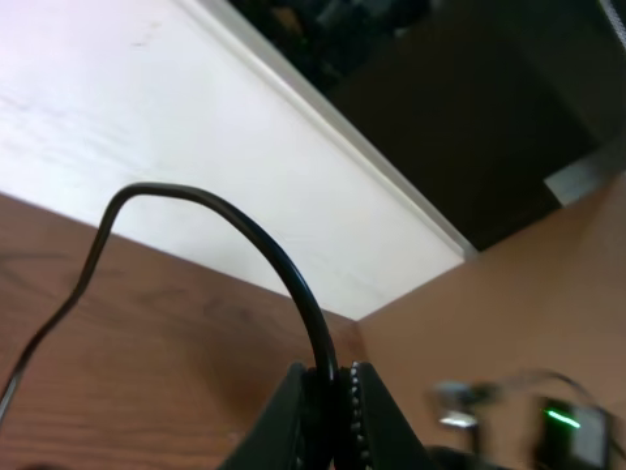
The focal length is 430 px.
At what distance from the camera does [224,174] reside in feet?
2.094

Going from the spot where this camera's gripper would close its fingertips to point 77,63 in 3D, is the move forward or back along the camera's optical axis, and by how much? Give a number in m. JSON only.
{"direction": "forward", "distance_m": 0.365}

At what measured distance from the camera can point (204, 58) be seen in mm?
489

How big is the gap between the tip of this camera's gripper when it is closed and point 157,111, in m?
0.509

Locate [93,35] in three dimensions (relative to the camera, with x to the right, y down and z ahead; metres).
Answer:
(-0.225, -0.204, 0.441)

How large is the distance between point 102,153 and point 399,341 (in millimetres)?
853

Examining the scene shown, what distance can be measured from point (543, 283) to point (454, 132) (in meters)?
0.417

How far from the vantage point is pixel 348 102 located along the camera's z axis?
50.38 inches

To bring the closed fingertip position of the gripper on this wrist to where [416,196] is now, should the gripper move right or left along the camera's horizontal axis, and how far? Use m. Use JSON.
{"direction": "right", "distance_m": 0.207}

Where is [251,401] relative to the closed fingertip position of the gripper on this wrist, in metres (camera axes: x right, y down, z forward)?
(-0.109, 0.251, 0.635)

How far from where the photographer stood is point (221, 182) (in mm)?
648

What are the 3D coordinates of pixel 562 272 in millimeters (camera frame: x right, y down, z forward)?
(557, 83, 915)

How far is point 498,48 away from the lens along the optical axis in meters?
1.005

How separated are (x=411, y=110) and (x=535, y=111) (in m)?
0.304

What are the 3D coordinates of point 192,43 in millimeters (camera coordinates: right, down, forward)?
(-133, -211, 473)

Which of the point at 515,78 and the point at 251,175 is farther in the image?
the point at 515,78

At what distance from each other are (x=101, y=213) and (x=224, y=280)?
27.4cm

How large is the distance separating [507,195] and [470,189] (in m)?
0.087

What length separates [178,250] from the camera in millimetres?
756

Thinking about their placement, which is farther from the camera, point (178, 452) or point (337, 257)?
point (337, 257)

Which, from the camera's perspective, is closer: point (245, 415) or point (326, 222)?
point (245, 415)

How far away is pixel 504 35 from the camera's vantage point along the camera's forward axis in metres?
1.003

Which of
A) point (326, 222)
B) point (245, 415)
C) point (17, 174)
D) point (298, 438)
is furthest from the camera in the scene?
point (326, 222)

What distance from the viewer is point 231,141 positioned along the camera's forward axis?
23.29 inches

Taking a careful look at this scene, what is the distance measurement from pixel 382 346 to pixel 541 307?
41.9cm

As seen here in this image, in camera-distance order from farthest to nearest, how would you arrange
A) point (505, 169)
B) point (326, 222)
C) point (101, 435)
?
point (505, 169), point (326, 222), point (101, 435)

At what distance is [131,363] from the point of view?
58.8 centimetres
